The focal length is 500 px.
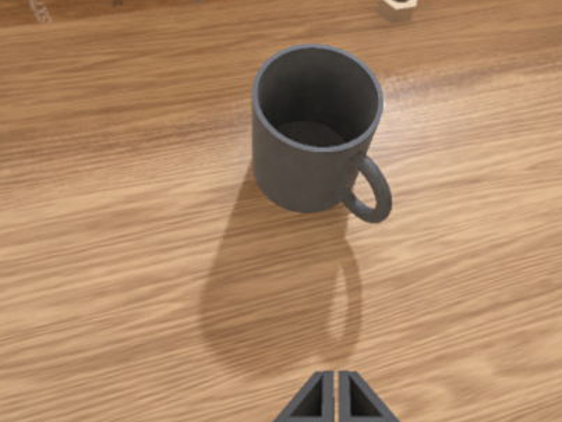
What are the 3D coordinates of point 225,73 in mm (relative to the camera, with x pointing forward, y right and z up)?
(398, -43, 109)

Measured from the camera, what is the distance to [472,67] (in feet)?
1.36

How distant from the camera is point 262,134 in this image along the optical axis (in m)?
0.29

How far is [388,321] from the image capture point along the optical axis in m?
0.33

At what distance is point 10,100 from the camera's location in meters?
0.38

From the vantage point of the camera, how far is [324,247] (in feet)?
1.13

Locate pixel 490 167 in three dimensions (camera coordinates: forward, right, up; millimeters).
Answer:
(375, 162, 33)

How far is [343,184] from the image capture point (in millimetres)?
326

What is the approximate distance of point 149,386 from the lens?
0.999ft

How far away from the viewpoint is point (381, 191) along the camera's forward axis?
0.28 m
